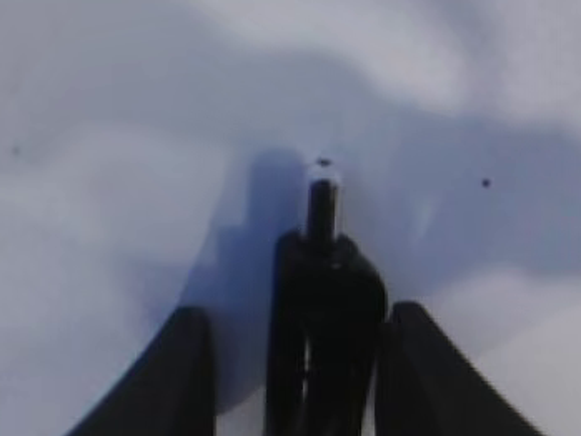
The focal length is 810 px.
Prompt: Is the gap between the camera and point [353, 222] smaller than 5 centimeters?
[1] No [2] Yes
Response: 1

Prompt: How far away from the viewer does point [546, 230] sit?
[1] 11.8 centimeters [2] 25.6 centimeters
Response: 1

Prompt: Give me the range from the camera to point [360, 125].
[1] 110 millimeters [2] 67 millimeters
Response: 1

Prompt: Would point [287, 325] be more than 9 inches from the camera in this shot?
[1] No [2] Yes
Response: 1

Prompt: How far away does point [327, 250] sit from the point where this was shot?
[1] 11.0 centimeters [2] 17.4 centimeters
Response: 1

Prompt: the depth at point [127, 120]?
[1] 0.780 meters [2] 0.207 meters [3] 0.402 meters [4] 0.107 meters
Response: 4

